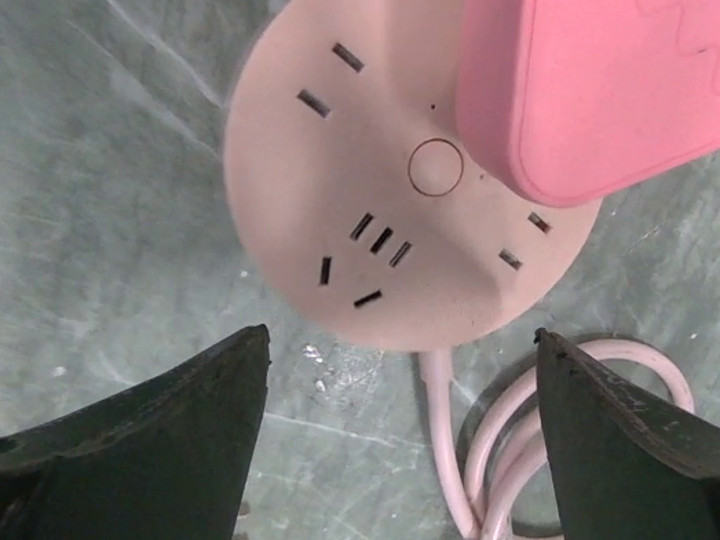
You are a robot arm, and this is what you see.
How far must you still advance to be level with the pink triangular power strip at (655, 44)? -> Estimated 1.9 cm.
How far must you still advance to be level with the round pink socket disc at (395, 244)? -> Estimated 1.9 cm.
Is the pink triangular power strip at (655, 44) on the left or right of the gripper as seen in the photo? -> Right!
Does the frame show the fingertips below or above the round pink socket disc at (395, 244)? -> The fingertips appear below the round pink socket disc at (395, 244) in the frame.
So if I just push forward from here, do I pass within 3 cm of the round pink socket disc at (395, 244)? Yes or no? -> yes
